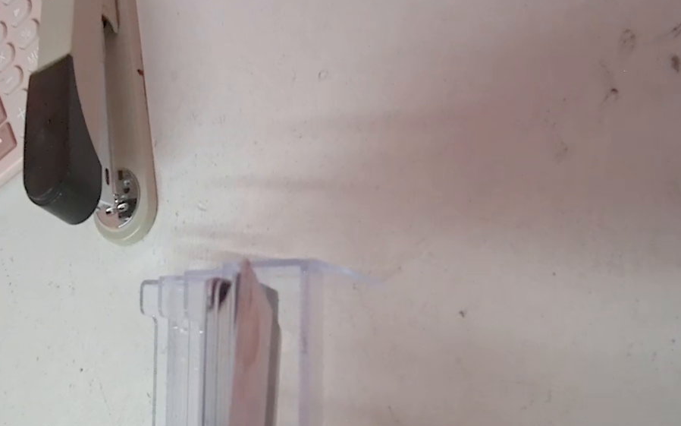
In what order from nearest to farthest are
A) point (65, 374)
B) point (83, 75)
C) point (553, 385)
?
point (553, 385) < point (83, 75) < point (65, 374)

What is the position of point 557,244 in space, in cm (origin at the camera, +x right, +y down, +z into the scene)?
(6.8, 1.2, 20.0)

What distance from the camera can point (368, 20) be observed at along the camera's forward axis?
0.230 metres

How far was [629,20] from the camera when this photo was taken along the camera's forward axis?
20.7 cm

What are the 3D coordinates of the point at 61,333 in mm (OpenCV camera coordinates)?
(-152, 62, 248)

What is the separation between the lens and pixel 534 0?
0.707ft

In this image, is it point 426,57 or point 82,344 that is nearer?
point 426,57

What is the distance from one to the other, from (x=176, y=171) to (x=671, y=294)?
191 millimetres

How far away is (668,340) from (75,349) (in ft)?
0.804

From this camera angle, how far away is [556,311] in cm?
19.6

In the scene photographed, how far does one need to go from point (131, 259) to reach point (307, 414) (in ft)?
0.372

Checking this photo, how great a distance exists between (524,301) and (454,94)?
0.247ft

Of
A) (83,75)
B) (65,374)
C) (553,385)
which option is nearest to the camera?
(553,385)

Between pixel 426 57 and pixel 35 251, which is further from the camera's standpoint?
pixel 35 251

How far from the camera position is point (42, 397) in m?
0.245

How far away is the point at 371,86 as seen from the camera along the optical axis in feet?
0.740

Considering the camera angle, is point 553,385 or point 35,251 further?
point 35,251

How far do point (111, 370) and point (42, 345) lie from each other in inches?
2.07

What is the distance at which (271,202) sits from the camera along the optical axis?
0.228 m

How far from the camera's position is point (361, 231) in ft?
0.711

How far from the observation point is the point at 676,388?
18.5 centimetres

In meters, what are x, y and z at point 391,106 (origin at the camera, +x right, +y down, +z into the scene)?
(0.017, -0.038, 0.222)

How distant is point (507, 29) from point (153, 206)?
160 mm
